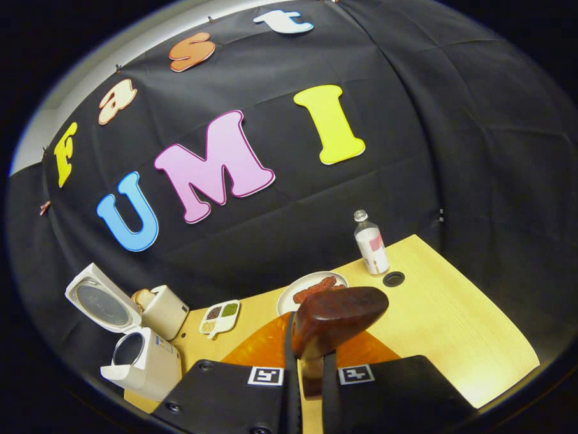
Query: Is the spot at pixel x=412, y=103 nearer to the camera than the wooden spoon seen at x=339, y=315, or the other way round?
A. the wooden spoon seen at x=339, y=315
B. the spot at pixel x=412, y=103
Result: A
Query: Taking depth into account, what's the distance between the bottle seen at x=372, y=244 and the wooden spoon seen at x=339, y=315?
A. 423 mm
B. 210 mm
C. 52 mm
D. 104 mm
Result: A
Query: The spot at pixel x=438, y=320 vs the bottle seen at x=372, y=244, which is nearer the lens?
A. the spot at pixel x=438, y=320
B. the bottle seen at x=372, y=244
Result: A
